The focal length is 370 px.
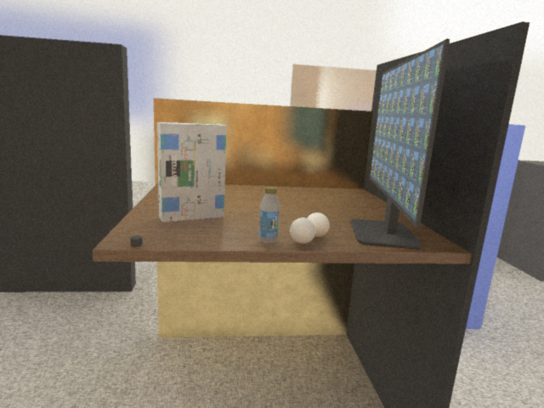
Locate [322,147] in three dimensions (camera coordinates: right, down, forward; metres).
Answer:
(0.227, -0.254, 1.642)

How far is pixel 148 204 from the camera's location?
1239 mm

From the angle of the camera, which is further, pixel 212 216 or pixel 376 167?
pixel 376 167

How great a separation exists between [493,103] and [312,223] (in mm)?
526

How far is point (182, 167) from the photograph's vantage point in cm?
104.6

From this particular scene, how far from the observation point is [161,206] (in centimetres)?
104.7

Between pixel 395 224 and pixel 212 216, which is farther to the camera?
pixel 212 216

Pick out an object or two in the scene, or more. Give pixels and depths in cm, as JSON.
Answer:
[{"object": "box", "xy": [191, 171], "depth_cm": 106.0}, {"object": "ball", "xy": [303, 230], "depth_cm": 91.5}, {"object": "bottle", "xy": [269, 216], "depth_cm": 92.2}]

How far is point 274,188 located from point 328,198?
600mm

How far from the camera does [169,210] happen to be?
1060 millimetres

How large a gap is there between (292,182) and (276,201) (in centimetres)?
75.3

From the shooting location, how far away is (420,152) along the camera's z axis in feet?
2.505

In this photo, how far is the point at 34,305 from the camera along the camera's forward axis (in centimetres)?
200.3

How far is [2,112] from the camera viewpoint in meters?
1.881

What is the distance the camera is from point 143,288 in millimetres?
2256

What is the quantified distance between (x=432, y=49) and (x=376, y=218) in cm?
61.2

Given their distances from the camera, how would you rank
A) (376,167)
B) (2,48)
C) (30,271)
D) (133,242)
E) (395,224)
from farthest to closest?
(30,271)
(2,48)
(376,167)
(395,224)
(133,242)

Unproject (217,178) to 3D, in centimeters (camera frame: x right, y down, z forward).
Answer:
(-16.5, -7.5, 110.0)
